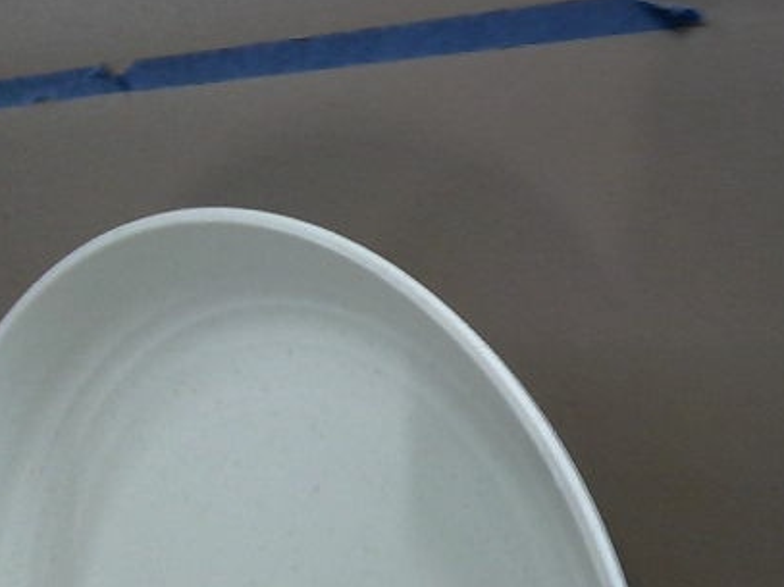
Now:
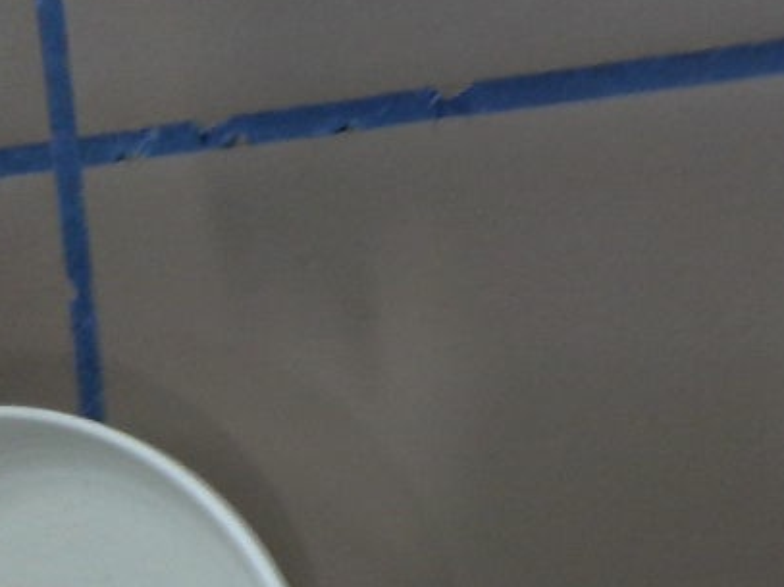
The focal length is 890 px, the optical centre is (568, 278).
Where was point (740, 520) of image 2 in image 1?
hidden
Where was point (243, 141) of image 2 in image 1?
out of view
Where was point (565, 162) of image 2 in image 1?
[191, 141]
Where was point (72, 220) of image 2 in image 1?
out of view
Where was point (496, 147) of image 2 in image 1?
[143, 123]
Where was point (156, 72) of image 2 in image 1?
out of view
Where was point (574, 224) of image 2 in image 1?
[192, 201]
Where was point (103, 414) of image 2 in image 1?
out of view
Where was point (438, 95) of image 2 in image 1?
[108, 72]
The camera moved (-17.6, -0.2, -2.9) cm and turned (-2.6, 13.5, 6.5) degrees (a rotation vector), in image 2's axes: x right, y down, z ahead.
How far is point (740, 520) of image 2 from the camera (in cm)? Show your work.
In image 1: hidden, so can't triangulate
Estimated depth: about 25.6 cm
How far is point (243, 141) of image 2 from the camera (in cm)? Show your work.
In image 1: out of view, so can't triangulate
Estimated depth: about 27.6 cm
